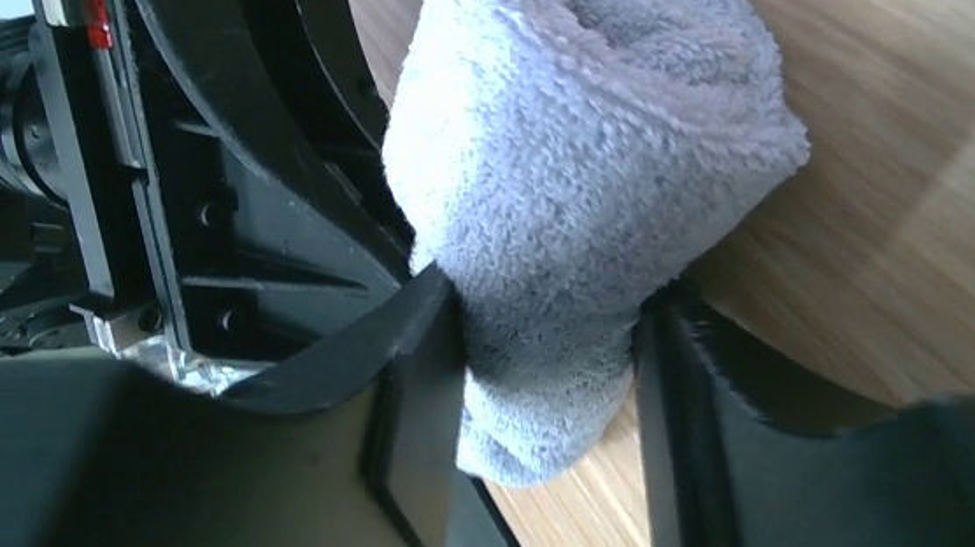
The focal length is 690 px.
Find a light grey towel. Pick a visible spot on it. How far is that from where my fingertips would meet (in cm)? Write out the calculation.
Where the fingertips would meet: at (550, 273), depth ≈ 14.9 cm
Light grey towel: at (590, 116), depth ≈ 10.0 cm
Ahead = object depth − fingertip depth = 10.0 − 14.9 = -4.9 cm
Right of the fingertips ≈ 0.7 cm
Down from the fingertips ≈ -2.9 cm
Straight-line distance = √(ahead² + right² + down²) = √((-4.9)² + 0.7² + (-2.9)²) = 5.7 cm
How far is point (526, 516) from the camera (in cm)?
22.8
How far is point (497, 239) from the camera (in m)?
0.113
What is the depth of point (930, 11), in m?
0.096
